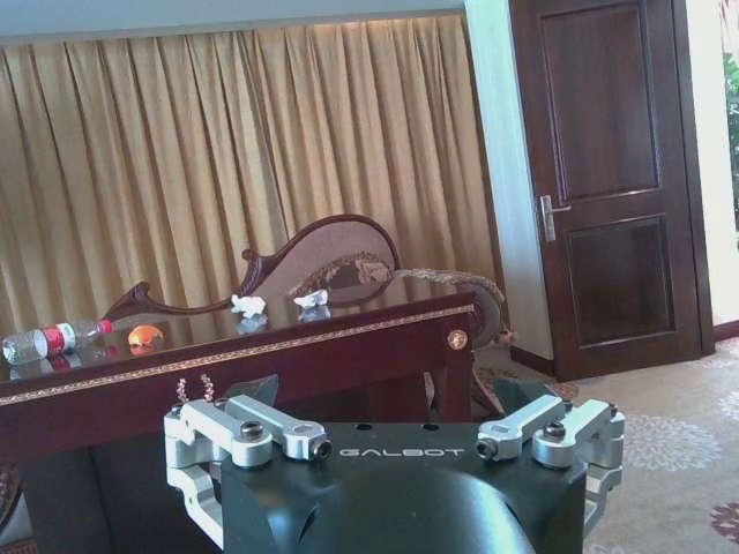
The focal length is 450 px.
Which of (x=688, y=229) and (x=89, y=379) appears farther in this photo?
(x=688, y=229)

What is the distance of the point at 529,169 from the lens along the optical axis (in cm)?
233.0

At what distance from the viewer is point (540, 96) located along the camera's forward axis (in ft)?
7.460

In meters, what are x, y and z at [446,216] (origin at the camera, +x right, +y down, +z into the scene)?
(0.559, -0.436, 3.125)

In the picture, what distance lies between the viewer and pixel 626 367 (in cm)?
237.2

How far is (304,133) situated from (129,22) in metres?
1.140

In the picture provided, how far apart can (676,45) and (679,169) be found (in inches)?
24.81

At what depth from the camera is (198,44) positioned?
277.5 centimetres

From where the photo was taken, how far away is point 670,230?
2356mm

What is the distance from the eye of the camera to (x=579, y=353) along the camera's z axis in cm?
237.8

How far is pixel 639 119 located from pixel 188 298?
275.9cm

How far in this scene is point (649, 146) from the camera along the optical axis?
7.619 ft

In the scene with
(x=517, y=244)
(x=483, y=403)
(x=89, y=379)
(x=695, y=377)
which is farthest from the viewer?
(x=517, y=244)

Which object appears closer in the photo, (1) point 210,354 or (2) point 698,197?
(1) point 210,354

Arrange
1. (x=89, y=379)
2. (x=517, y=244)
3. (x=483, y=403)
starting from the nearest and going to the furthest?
(x=89, y=379) < (x=483, y=403) < (x=517, y=244)

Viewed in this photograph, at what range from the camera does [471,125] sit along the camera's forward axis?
125.90 inches

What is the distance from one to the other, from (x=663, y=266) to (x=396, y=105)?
190.1cm

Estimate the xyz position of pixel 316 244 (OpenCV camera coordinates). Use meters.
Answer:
(-0.262, -0.192, 2.450)

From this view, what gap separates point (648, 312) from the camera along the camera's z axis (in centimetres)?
237.5

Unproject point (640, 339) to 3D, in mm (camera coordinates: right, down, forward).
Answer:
(1454, 321, 2369)

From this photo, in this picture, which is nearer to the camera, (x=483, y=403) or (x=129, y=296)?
(x=483, y=403)

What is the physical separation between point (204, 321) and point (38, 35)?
2596 millimetres

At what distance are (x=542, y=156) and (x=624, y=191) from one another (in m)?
0.472
